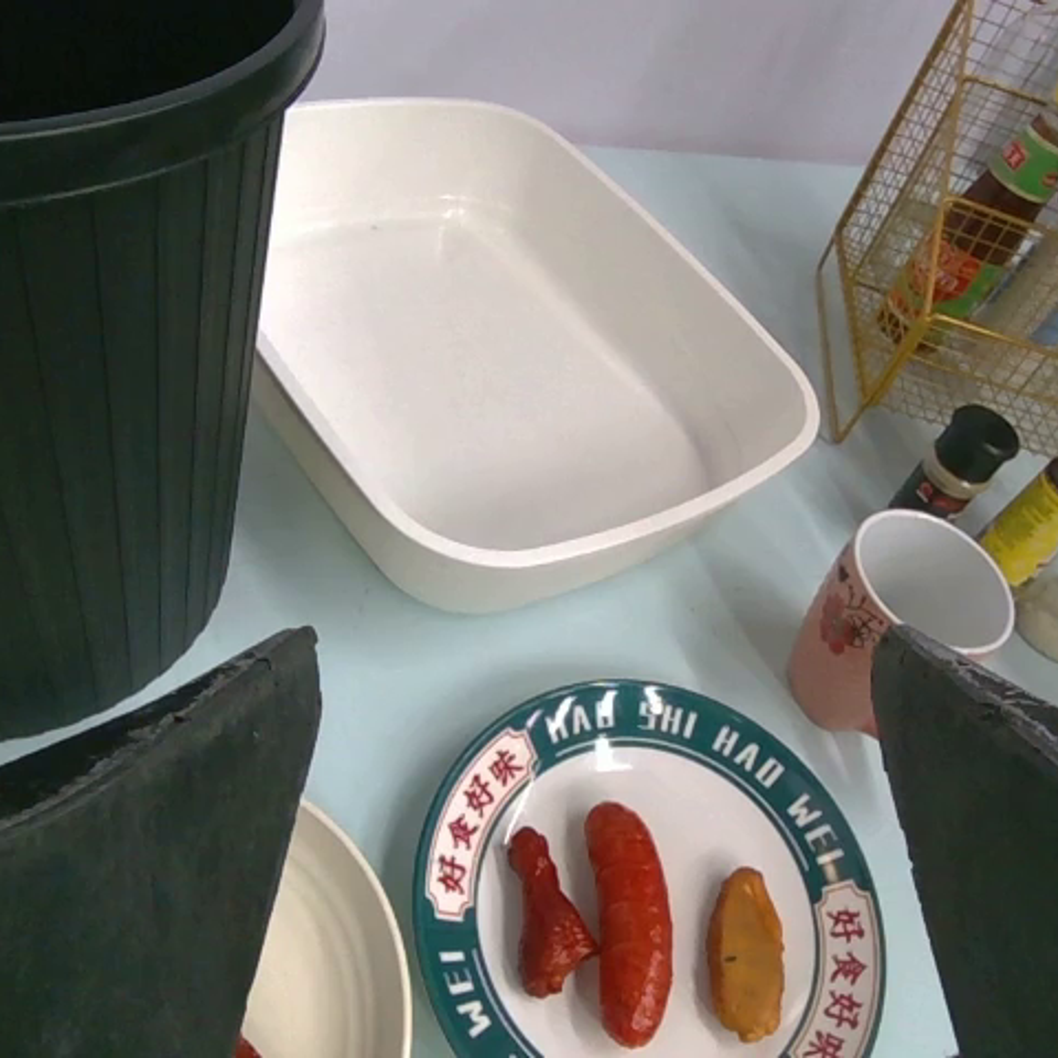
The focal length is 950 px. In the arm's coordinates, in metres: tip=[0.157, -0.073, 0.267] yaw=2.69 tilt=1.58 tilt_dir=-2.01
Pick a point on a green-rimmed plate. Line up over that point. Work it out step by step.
Green-rimmed plate: pixel (620, 739)
Going straight down, the gripper lands at: (412, 1027)
Gap right in the image ≈ 0.081 m
Gap up in the image ≈ 0.131 m
Image right, in the arm's axes = (cos(yaw), sin(yaw)) = (cos(2.69), sin(2.69)) = (-0.900, 0.436)
Image up, in the arm's axes = (-sin(yaw), cos(yaw)) = (-0.436, -0.900)
Move = gap right × image right + gap up × image up = 0.081 × (-0.900, 0.436) + 0.131 × (-0.436, -0.900) = (-0.130, -0.083) m
Target = tip + move = (0.157, -0.073) + (-0.130, -0.083) = (0.027, -0.156) m
Length of the move = √((-0.130)² + (-0.083)²) = 0.154 m
Lined up before the move (within 0.02 m)? 0.154 ≥ 0.02, so no
